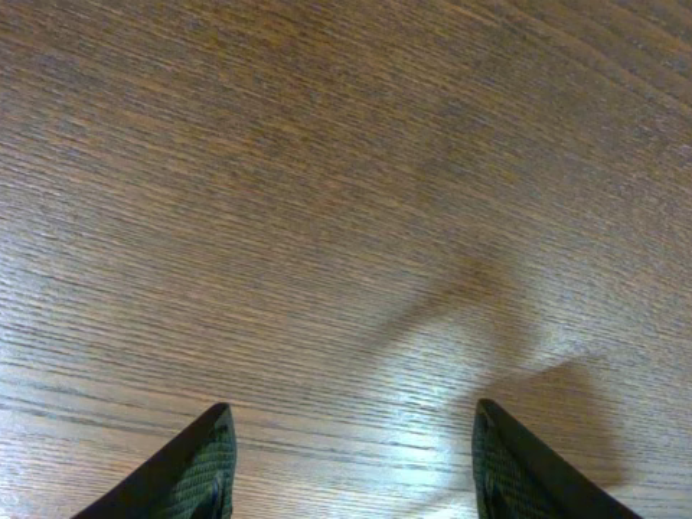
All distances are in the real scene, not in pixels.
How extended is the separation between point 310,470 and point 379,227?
10.5 centimetres

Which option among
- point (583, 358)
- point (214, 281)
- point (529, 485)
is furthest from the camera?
point (583, 358)

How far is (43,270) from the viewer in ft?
0.461

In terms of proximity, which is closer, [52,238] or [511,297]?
[52,238]

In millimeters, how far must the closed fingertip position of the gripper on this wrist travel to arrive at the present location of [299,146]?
78

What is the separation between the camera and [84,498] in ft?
0.587

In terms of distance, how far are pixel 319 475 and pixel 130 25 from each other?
0.548 ft

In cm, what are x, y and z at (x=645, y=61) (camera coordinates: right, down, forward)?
(8.8, -5.8, 13.4)

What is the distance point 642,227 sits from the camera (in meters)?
0.157

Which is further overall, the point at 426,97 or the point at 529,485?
the point at 426,97

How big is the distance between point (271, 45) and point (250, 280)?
69 millimetres

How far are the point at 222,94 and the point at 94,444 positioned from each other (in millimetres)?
132

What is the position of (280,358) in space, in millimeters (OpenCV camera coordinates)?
(-23, 34, 163)

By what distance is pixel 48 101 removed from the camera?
0.401 feet

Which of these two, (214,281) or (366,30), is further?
(214,281)

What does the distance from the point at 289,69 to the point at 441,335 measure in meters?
0.101

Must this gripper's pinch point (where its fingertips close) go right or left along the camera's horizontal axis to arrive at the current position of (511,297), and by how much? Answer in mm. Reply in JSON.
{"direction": "right", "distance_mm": 57}

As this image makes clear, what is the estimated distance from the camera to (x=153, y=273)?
14.5 cm

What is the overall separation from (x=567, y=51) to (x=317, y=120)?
0.074 meters

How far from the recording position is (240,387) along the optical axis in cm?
16.6

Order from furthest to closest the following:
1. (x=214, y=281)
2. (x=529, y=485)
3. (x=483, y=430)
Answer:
(x=214, y=281) → (x=483, y=430) → (x=529, y=485)

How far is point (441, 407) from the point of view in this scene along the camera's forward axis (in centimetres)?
18.0

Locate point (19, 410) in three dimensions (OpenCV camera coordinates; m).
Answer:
(-0.110, 0.051, 0.160)

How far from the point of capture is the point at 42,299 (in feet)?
0.473

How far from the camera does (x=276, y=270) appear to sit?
0.149 m

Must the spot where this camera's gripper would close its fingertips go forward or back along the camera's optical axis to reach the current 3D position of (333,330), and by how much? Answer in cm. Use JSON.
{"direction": "forward", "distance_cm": 6.5}

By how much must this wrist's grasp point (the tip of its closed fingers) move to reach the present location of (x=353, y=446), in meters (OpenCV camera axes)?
(0.002, 0.040, 0.089)
